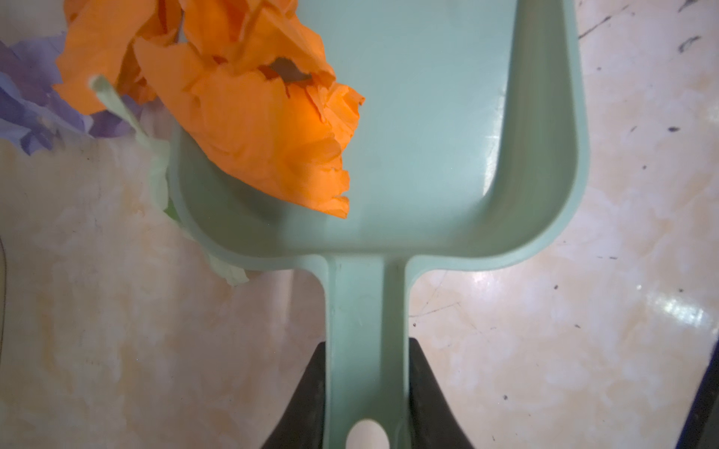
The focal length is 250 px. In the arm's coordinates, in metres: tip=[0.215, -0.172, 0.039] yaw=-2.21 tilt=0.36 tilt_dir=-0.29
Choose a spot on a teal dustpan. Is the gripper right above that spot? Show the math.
Teal dustpan: pixel (428, 155)
Going straight down, the gripper lands at: (360, 360)
Error right in the picture ≈ 0.027 m
Error up in the picture ≈ 0.073 m
Picture right, in the arm's axes = (cos(yaw), sin(yaw)) = (cos(-2.21), sin(-2.21)) = (-0.597, -0.803)
Picture up, in the arm's axes = (-sin(yaw), cos(yaw)) = (0.803, -0.597)
Move = error right × picture right + error up × picture up = 0.027 × (-0.597, -0.803) + 0.073 × (0.803, -0.597) = (0.042, -0.065) m
New position = tip + move = (0.215, -0.172) + (0.042, -0.065) = (0.257, -0.237) m
Length of the move = √(0.042² + (-0.065)²) = 0.077 m
Lined up (within 0.02 m)? 0.077 ≥ 0.02, so no
